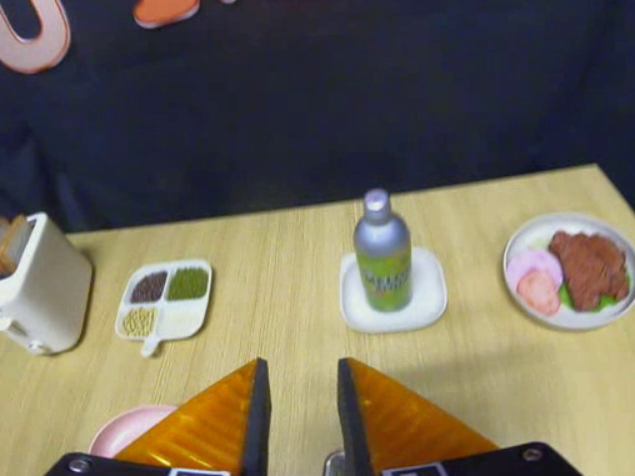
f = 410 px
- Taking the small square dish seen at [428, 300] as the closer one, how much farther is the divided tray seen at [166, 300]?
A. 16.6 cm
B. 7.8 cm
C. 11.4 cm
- B
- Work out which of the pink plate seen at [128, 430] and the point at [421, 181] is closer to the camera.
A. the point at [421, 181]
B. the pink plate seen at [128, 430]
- B
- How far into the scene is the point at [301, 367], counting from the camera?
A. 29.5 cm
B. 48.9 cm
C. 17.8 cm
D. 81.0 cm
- B
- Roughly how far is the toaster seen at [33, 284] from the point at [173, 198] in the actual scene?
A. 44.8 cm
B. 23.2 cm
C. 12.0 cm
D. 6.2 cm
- A
